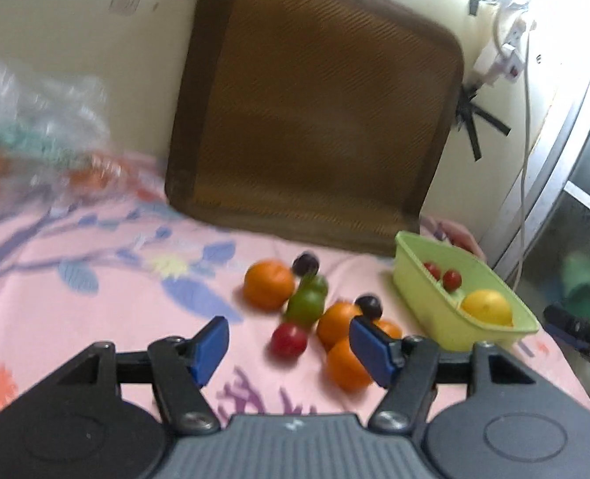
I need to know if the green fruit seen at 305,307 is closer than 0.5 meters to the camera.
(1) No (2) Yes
2
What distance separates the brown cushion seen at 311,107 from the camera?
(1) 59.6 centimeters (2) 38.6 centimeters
2
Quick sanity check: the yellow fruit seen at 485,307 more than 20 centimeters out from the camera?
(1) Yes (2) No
1
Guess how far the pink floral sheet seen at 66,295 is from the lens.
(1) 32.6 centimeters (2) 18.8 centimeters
2
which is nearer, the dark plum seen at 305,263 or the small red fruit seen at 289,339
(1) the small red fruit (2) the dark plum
1
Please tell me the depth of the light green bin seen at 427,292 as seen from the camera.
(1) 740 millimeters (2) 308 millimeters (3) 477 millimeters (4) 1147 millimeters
2
